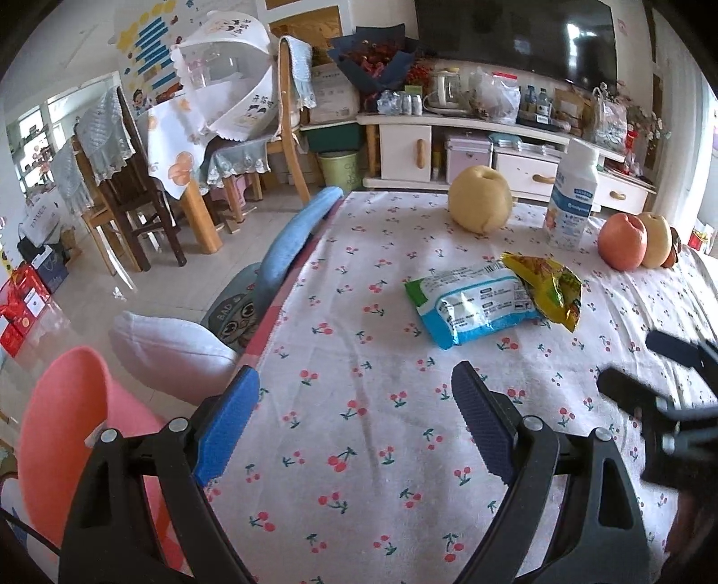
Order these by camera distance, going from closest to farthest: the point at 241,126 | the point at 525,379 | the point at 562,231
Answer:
the point at 525,379 < the point at 562,231 < the point at 241,126

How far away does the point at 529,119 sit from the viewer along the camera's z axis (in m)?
0.922

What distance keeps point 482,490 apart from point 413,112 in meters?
1.285

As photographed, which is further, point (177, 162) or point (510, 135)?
point (510, 135)

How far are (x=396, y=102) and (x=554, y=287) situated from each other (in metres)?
1.157

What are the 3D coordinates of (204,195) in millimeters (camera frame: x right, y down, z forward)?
(-799, -520, 1243)

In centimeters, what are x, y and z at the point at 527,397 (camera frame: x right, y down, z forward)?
(12.0, 7.3, 15.5)

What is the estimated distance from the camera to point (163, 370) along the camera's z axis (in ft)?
0.754

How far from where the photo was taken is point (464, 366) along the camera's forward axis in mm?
102

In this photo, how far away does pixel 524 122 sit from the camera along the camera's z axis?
0.934 meters

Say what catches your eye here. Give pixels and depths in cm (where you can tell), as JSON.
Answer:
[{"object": "white cushion", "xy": [171, 346], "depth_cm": 21.6}, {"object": "cherry-print tablecloth", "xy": [359, 431], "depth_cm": 15.8}, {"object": "crumpled yellow snack bag", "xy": [545, 288], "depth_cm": 17.9}, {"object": "pink bin", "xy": [63, 431]}]

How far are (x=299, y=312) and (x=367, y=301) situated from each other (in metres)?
0.060

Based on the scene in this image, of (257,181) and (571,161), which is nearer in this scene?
(571,161)

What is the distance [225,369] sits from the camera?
0.210 m

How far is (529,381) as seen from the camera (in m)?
0.164

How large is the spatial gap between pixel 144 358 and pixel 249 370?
0.762 ft

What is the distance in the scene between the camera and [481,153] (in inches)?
40.47

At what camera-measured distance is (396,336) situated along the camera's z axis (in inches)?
8.24
